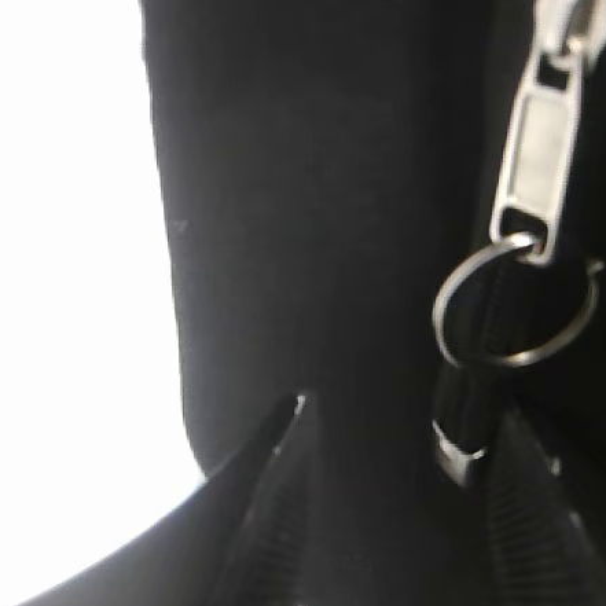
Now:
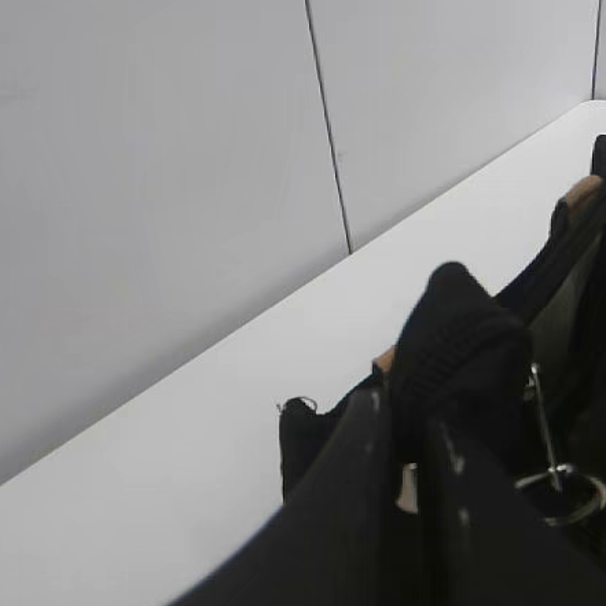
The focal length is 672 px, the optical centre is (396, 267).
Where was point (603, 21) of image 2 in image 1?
out of view
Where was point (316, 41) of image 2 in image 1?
out of view
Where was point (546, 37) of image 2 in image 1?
out of view
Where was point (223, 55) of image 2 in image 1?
out of view
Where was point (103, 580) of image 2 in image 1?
out of view
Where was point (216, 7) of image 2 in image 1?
out of view
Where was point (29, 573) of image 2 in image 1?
out of view
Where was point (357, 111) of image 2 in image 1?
out of view
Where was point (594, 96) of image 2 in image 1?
out of view
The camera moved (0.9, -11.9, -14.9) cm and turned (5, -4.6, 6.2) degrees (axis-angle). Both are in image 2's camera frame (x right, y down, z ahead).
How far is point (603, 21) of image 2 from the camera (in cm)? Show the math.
Match in image 1: out of view, so can't triangulate
Depth ≈ 79.4 cm
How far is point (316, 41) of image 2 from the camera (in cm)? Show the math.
Match in image 1: out of view, so can't triangulate
Depth ≈ 52.1 cm
